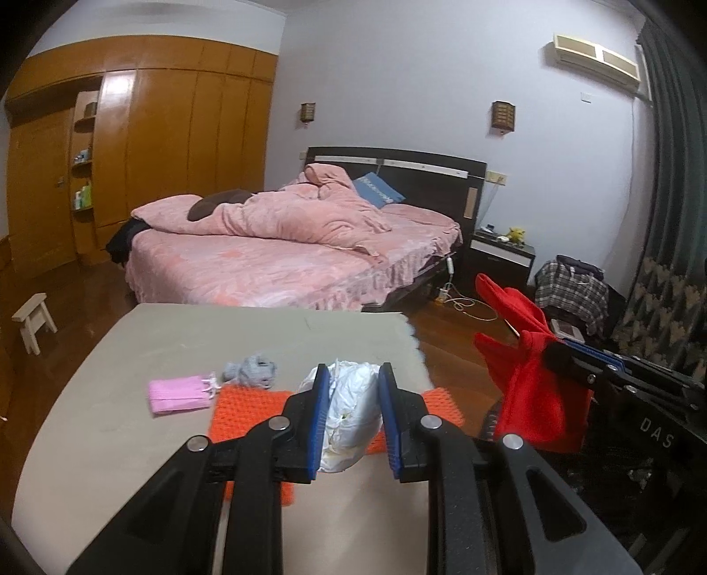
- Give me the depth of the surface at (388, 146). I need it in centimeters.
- 223.3 cm.
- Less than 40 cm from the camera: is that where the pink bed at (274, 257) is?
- No.
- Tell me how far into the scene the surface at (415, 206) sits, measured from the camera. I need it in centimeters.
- 220.6 cm.
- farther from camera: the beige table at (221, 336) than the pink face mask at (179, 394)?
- Yes.
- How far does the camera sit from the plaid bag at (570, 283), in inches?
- 57.6 in.
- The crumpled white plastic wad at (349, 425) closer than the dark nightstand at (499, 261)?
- Yes.
